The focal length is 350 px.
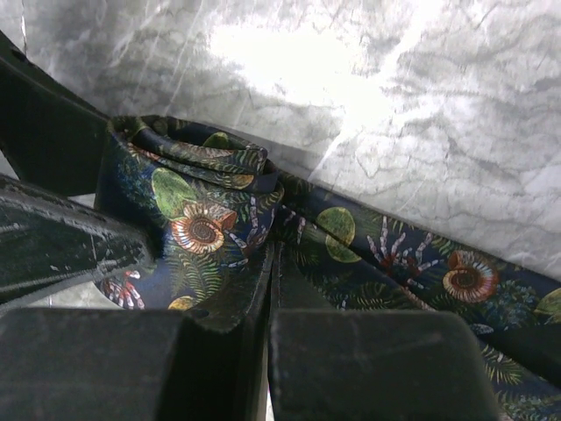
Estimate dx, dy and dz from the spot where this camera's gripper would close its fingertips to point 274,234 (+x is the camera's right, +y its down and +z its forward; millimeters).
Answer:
(0, -7, 4)

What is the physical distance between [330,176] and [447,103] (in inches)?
2.03

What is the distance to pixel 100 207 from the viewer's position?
135 mm

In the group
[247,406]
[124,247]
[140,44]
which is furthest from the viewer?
[140,44]

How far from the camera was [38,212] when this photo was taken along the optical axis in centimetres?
10.2

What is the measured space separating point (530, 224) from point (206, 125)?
0.432 feet

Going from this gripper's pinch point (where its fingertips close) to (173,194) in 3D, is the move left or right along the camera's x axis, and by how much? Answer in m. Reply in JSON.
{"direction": "left", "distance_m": 0.034}

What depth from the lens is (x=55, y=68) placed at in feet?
0.588

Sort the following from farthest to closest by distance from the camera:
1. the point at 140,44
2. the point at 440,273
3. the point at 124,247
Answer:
the point at 140,44 > the point at 440,273 > the point at 124,247

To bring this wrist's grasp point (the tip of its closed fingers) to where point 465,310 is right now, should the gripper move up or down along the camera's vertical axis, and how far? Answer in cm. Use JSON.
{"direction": "down", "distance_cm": 2.3}

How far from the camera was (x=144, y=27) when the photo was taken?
155mm

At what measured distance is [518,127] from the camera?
0.389 feet

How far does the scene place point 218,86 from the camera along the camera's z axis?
15.1 cm

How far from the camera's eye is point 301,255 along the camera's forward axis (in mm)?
152

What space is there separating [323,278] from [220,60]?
10.4 cm

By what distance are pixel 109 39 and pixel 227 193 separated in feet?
0.360

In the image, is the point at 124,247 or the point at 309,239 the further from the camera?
the point at 309,239

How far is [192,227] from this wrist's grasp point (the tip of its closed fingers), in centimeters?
4.0

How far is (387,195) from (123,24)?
14.3 cm

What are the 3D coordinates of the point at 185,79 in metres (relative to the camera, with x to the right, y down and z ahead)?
(-0.046, -0.059, 0.156)

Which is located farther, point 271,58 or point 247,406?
point 271,58

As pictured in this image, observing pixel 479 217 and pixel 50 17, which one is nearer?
pixel 479 217

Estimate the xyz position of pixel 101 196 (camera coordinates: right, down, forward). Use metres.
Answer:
(-0.073, -0.005, 0.135)

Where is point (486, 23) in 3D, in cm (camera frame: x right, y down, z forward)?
(6.6, -6.2, 11.3)

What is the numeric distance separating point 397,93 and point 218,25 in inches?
3.11

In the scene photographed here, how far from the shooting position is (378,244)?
14.3 cm

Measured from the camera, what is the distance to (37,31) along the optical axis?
0.578 ft
